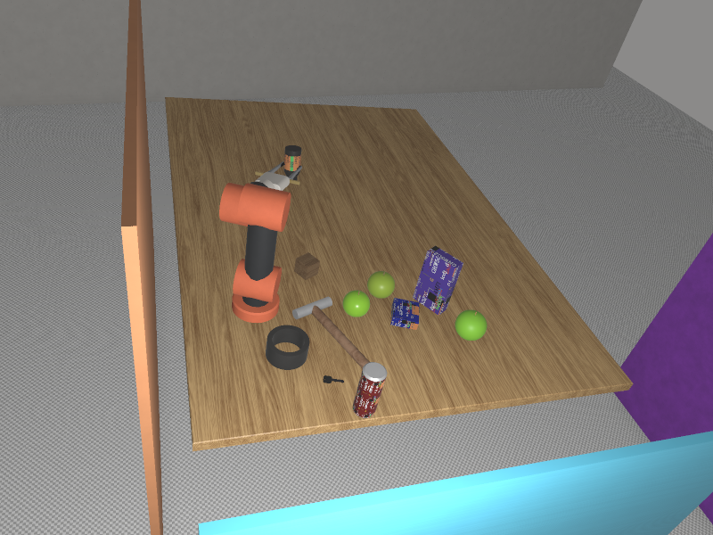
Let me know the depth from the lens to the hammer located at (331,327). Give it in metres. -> Somewhere near 1.45 m.
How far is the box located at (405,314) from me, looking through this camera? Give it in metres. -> Approximately 1.53 m.
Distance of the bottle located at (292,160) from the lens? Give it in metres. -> It's about 1.56 m away.
